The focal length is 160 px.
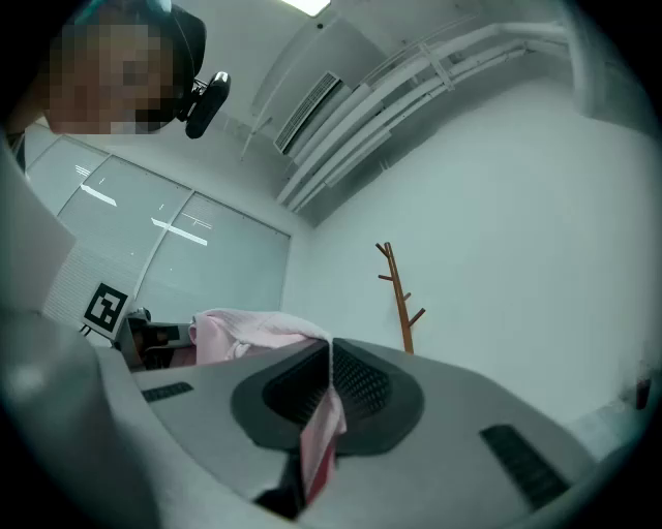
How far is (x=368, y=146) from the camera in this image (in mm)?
1027

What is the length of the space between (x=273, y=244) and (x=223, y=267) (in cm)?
46.0

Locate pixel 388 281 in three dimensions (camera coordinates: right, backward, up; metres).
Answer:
(0.313, -0.855, -0.112)

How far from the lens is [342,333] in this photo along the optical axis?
0.958m

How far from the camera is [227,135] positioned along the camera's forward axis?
1180mm

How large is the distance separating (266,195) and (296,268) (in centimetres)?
76.1

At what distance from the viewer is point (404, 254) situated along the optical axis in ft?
2.714

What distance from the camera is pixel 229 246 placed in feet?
3.433

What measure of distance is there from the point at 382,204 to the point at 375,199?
0.085 m

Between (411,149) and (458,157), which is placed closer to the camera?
(458,157)

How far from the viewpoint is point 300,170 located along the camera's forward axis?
4.002ft

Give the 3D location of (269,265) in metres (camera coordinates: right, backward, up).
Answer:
(-0.527, -1.242, -0.026)

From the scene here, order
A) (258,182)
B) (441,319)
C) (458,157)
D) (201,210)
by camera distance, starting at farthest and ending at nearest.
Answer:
(258,182), (201,210), (458,157), (441,319)

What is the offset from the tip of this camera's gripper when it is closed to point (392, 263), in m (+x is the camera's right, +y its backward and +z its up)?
(0.252, -0.516, 0.044)

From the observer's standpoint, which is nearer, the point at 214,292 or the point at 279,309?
the point at 214,292

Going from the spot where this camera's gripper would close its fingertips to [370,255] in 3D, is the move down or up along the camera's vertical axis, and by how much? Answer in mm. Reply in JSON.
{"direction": "up", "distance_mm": 93}

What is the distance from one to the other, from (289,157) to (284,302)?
167.6 centimetres

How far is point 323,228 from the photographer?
1563mm

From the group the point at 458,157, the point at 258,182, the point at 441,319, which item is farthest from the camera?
the point at 258,182

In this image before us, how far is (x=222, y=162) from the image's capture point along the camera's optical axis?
3.660ft

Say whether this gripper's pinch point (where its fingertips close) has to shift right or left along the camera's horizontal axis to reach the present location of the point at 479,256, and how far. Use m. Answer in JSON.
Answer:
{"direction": "right", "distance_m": 0.643}

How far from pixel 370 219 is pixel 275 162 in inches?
52.12

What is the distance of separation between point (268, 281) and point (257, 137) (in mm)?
1643

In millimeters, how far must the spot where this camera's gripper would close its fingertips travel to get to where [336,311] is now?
1003

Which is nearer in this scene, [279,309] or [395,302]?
[395,302]

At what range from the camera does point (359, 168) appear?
1.452m

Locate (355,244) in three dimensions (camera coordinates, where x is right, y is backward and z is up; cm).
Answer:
(16.4, -114.9, 13.0)
